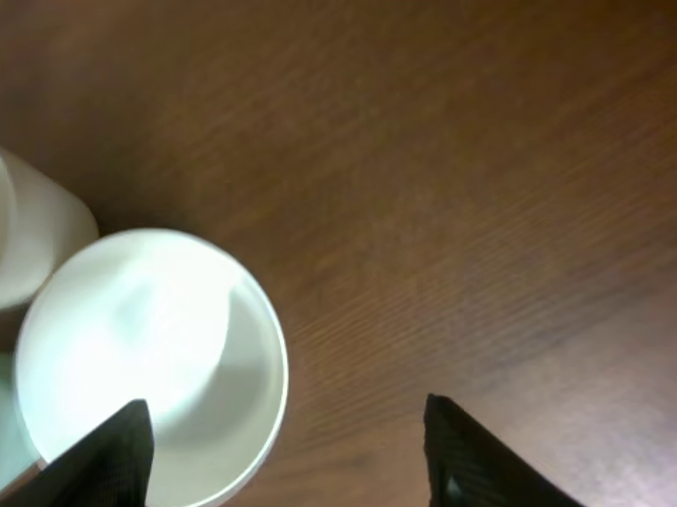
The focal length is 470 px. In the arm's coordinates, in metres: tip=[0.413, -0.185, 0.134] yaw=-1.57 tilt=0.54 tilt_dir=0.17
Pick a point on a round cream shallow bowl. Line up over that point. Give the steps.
Round cream shallow bowl: pixel (216, 426)
Spot straight below the gripper: (306, 353)
Gap right in the image ≈ -0.045 m
Gap up in the image ≈ -0.036 m
Image right, in the arm's axes = (cos(yaw), sin(yaw)) = (cos(-1.57), sin(-1.57)) = (0.001, -1.000)
Image up, in the arm's axes = (-sin(yaw), cos(yaw)) = (1.000, 0.001)
Move = gap right × image right + gap up × image up = -0.045 × (0.001, -1.000) + (-0.036) × (1.000, 0.001) = (-0.036, 0.045) m
New position = tip + move = (0.413, -0.185) + (-0.036, 0.045) = (0.377, -0.140) m
Length of the move = √((-0.036)² + 0.045²) = 0.058 m
Lined up before the move (within 0.02 m)? 0.058 ≥ 0.02, so no
